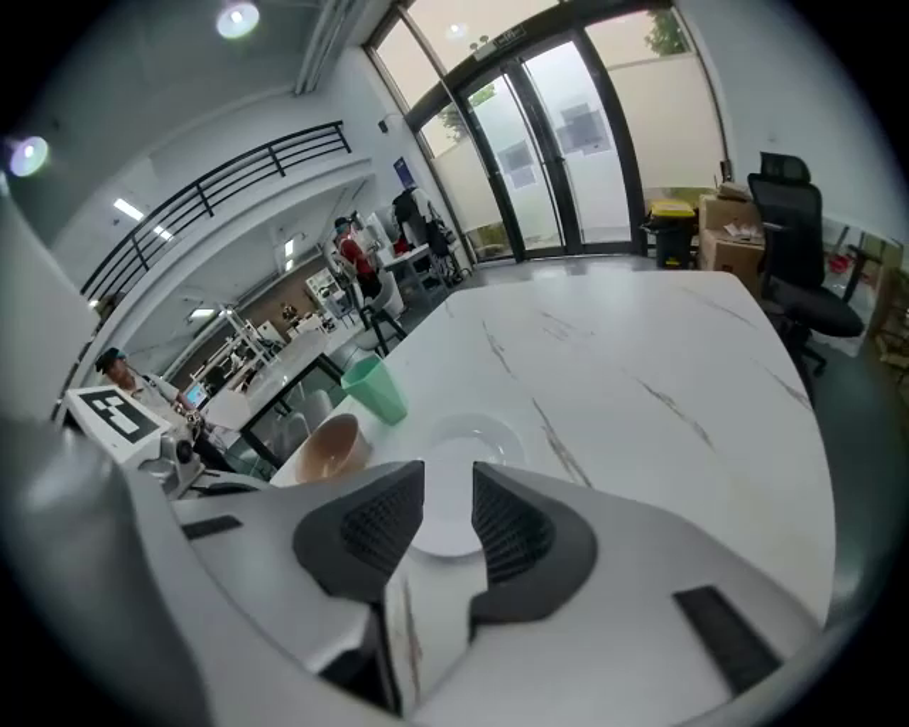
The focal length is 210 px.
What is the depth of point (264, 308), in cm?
419.1
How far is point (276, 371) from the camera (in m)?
1.122
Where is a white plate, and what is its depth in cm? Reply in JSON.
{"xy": [483, 438], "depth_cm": 23.4}
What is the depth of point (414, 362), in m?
0.433
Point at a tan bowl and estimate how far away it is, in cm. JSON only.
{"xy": [328, 449], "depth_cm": 29.3}
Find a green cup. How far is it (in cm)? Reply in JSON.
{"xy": [374, 389], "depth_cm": 27.1}
